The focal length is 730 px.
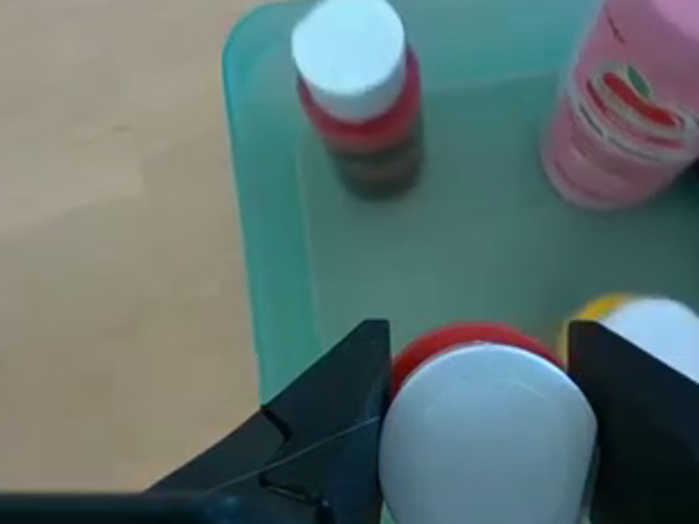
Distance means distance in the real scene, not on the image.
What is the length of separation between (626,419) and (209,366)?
206 millimetres

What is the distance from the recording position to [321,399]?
0.258 feet

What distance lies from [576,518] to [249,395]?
0.624ft

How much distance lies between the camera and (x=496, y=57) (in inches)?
10.64

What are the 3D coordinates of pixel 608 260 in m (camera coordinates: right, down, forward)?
(0.094, 0.000, 0.255)

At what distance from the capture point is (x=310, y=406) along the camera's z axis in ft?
0.25

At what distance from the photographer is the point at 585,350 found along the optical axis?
9.2cm

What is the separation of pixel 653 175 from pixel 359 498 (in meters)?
0.16

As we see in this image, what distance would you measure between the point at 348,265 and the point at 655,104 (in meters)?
0.14

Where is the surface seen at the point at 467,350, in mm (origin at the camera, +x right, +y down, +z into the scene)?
(14, 10, 86)

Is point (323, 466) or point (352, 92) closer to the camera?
point (323, 466)

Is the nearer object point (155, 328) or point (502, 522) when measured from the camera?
point (502, 522)

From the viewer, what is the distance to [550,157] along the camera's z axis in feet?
0.79

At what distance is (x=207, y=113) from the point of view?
0.28 meters

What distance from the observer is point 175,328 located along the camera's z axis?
270 millimetres

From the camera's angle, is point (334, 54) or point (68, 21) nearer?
point (334, 54)

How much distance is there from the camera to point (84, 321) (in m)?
0.27
